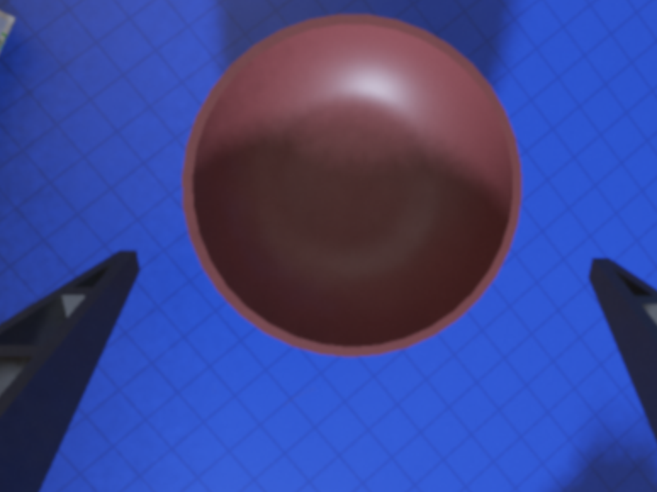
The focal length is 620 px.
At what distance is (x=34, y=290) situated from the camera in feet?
0.695

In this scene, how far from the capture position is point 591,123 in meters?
0.222

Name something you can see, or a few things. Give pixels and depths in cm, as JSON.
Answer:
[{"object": "bowl", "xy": [352, 185], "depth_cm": 21.3}]

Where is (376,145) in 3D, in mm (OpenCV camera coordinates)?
(17, -35, 212)

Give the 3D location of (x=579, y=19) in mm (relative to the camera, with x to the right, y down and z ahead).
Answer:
(93, -84, 217)

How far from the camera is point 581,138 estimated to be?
22.2 centimetres

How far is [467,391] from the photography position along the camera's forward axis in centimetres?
22.8

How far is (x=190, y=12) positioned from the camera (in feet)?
0.676

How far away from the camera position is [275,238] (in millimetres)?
211

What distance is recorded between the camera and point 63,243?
211mm

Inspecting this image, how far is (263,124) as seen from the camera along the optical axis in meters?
0.203
